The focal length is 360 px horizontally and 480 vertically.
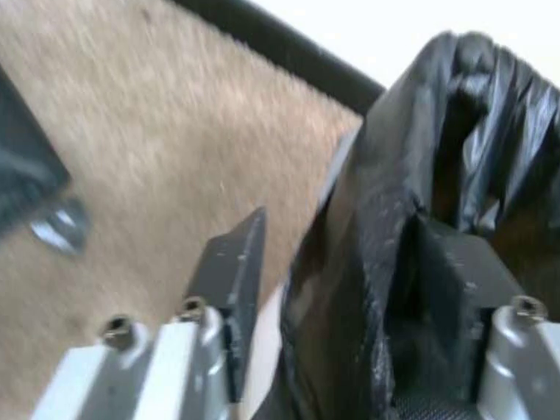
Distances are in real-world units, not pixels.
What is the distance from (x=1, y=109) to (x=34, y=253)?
10.6cm

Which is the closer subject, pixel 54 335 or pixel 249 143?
pixel 54 335

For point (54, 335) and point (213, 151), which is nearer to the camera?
point (54, 335)

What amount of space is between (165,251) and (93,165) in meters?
0.10

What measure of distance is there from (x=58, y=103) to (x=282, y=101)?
24.3 centimetres

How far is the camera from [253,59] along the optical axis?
0.47 meters

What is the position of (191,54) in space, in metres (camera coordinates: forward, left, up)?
(0.443, 0.105, 0.139)

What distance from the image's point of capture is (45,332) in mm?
314

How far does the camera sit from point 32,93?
0.38 meters

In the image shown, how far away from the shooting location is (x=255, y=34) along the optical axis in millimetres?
443

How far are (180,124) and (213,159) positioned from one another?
0.05 meters

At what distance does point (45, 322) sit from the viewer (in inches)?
12.43

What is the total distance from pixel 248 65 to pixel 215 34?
0.05m

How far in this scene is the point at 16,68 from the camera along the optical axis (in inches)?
14.89

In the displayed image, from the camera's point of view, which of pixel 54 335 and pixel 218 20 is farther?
pixel 218 20

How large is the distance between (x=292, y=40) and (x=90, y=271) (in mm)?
290

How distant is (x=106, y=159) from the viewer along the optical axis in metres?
0.38

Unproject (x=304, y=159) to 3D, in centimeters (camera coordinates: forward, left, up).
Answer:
(45.1, -3.1, 4.7)

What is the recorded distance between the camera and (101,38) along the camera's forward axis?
41.7 cm

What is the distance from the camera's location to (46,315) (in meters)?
0.32

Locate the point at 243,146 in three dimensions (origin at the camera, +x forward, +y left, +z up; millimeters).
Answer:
(432, 42, 56)
